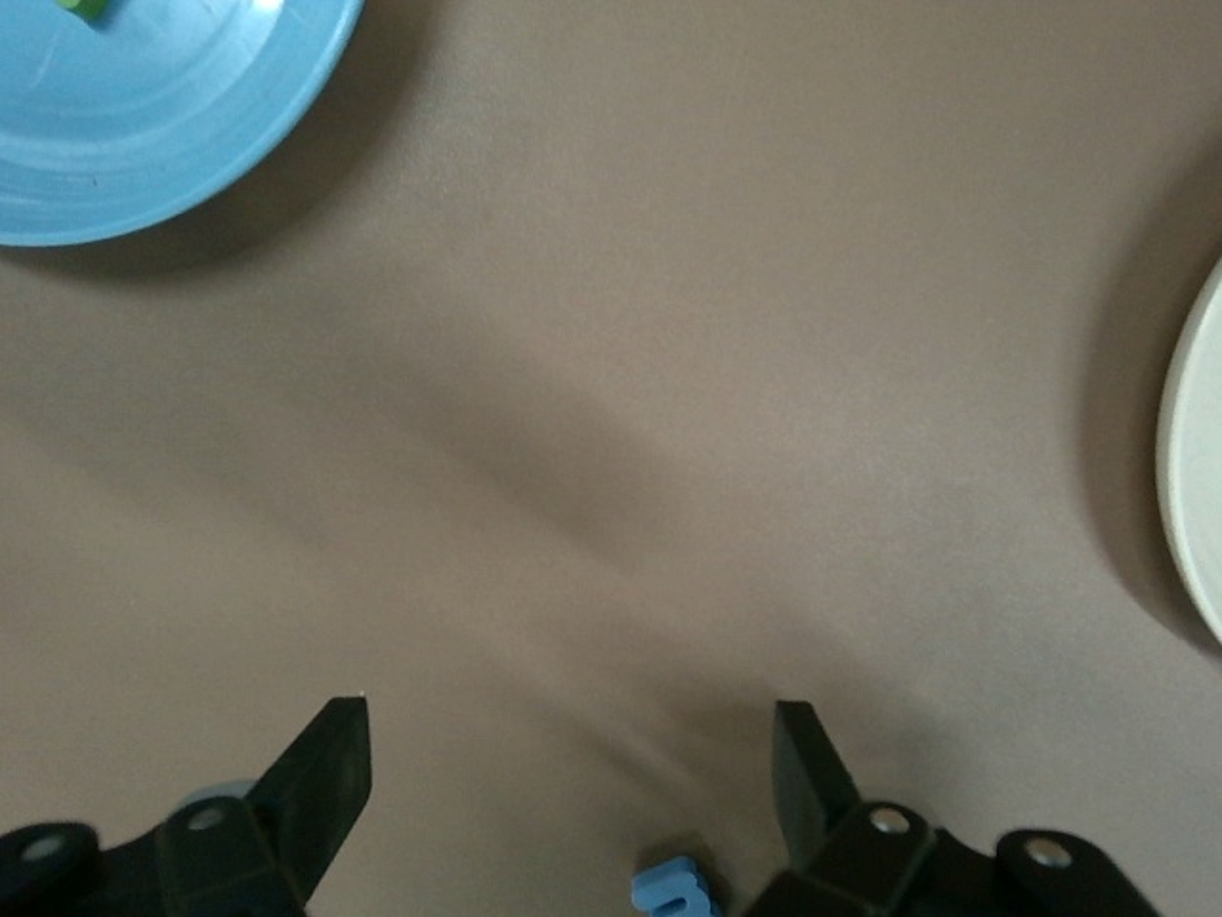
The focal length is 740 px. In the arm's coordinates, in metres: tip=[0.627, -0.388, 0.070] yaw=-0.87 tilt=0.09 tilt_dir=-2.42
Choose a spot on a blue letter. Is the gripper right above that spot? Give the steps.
Blue letter: pixel (671, 891)
Spot straight below the gripper: (584, 619)
Gap right in the picture ≈ 0.028 m
Gap up in the picture ≈ -0.096 m
Picture right, in the arm's axes = (cos(yaw), sin(yaw)) = (cos(-0.87), sin(-0.87)) = (0.645, -0.764)
Picture up, in the arm's axes = (-sin(yaw), cos(yaw)) = (0.764, 0.645)
Move = gap right × picture right + gap up × picture up = 0.028 × (0.645, -0.764) + (-0.096) × (0.764, 0.645) = (-0.055, -0.083) m
Target = tip + move = (0.627, -0.388) + (-0.055, -0.083) = (0.572, -0.471) m
Distance to move = √((-0.055)² + (-0.083)²) = 0.100 m
Lined up (within 0.02 m)? 0.100 ≥ 0.02, so no
